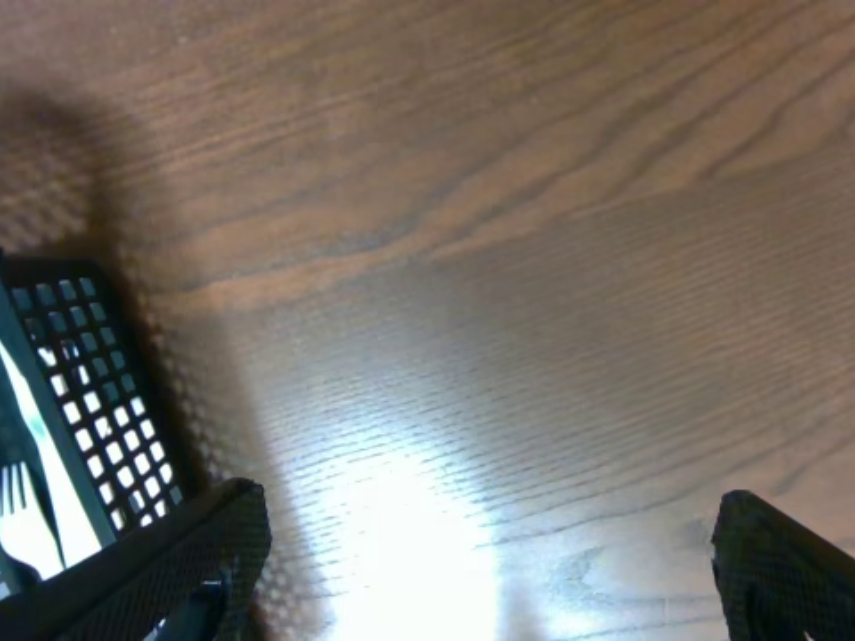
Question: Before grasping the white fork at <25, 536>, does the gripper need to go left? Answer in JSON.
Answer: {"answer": true}

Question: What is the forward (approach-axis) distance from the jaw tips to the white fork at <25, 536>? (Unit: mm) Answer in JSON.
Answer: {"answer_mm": 153}

